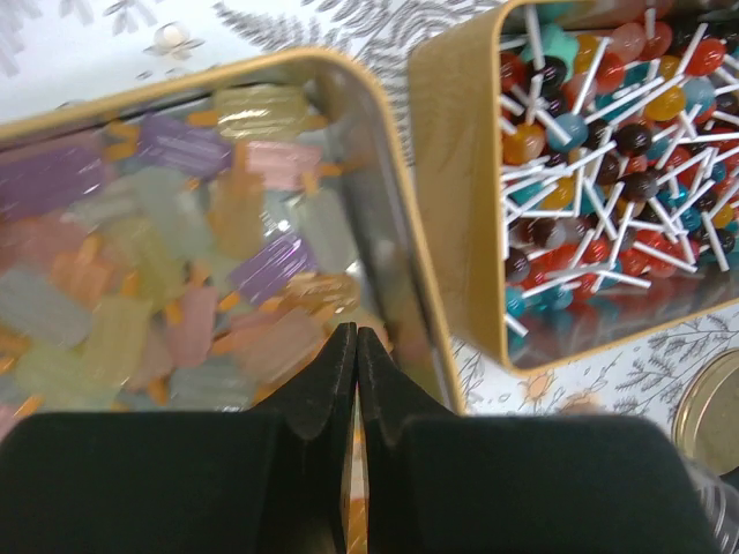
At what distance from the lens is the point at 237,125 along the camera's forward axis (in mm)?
136

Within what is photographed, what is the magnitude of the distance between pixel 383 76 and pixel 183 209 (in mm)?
84

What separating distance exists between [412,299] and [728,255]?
19.6cm

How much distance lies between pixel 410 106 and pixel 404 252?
64mm

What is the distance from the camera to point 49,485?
3.0cm

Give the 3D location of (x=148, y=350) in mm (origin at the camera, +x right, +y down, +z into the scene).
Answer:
(-67, 22, 142)

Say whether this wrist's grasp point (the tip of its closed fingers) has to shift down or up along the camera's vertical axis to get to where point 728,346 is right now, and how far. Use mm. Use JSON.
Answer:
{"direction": "down", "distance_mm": 23}

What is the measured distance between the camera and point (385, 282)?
15.9cm

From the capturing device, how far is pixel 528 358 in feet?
0.536

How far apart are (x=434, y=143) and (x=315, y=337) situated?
0.257 feet

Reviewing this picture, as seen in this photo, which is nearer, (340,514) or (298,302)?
(340,514)

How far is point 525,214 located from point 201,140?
0.125 meters

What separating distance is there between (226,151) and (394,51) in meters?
0.071

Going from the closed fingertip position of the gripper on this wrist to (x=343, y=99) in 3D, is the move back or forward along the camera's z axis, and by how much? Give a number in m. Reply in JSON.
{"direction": "back", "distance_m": 0.024}

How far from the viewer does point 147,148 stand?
0.130 metres

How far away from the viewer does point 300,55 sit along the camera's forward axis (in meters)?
0.105

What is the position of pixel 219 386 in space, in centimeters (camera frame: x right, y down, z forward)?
(-4.8, 3.6, 15.3)

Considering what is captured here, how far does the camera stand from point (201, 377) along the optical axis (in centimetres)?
15.1

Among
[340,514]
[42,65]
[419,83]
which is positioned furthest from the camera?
[419,83]

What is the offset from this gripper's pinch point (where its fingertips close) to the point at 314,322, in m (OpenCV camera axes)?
(-0.015, -0.004, 0.009)

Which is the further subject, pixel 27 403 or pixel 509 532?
pixel 27 403

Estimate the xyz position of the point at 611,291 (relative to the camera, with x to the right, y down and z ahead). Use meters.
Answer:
(0.116, 0.005, 0.207)

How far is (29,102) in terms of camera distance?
0.412ft

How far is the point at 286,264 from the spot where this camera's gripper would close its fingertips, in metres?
0.033

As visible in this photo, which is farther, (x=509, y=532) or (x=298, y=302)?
(x=298, y=302)

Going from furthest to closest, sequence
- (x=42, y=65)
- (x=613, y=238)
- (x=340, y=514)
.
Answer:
1. (x=613, y=238)
2. (x=42, y=65)
3. (x=340, y=514)

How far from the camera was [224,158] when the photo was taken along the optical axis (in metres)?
0.137
